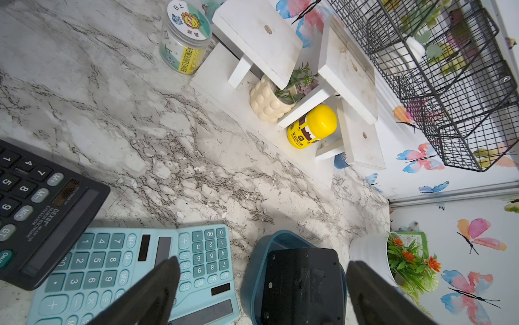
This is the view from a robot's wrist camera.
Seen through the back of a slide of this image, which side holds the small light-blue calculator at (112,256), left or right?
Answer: right
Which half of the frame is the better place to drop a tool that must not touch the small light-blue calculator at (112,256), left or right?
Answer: right
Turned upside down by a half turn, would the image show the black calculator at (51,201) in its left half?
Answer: no
